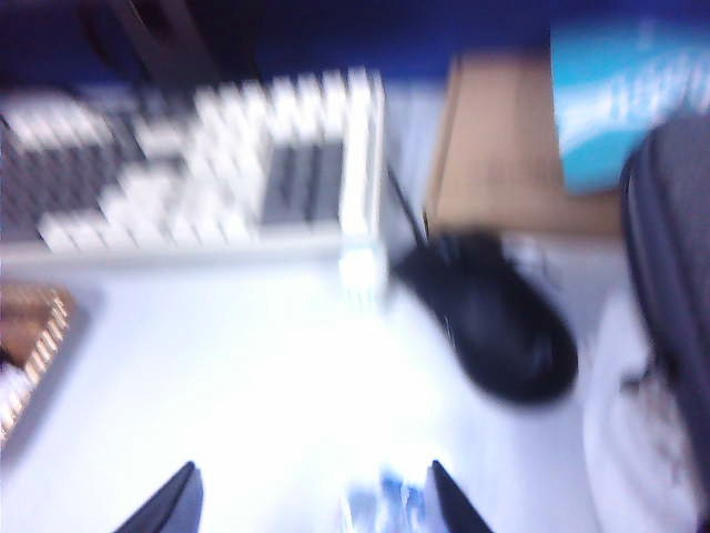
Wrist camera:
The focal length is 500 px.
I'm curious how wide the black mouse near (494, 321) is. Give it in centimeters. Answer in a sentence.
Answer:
Width-wise, the black mouse near (494, 321) comes in at 5.5 centimeters.
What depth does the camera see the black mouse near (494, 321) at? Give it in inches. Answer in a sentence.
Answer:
The distance between the lens and the black mouse near (494, 321) is 10.5 inches.
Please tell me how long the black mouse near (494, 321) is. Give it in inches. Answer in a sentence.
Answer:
Tip to tip, the black mouse near (494, 321) measures about 4.4 inches.
